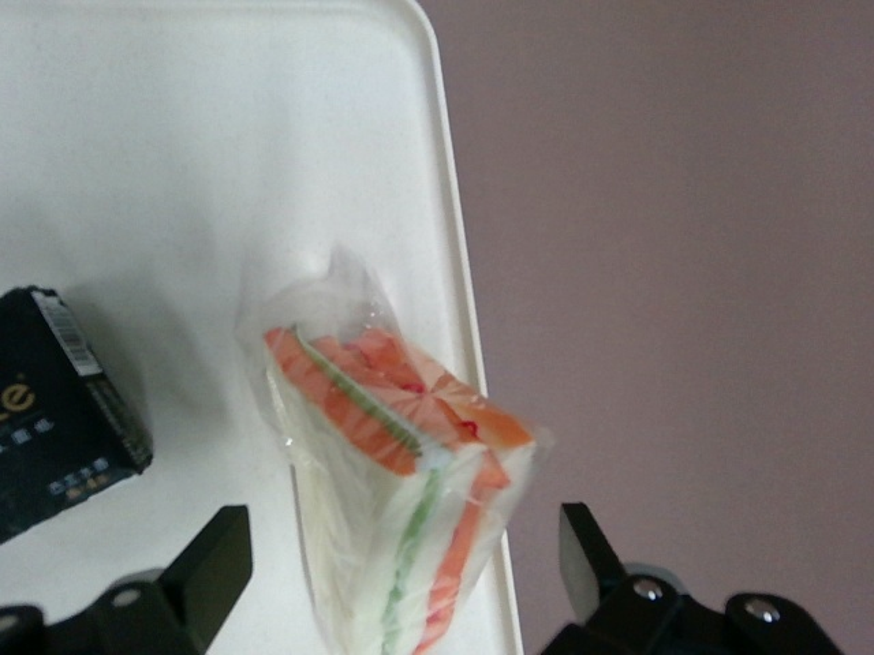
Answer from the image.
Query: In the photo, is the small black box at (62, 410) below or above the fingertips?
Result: above
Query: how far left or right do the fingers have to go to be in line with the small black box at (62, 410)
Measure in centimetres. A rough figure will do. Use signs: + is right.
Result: -12
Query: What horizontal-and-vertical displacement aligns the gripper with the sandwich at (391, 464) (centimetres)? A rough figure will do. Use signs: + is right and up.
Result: (+0, +2)
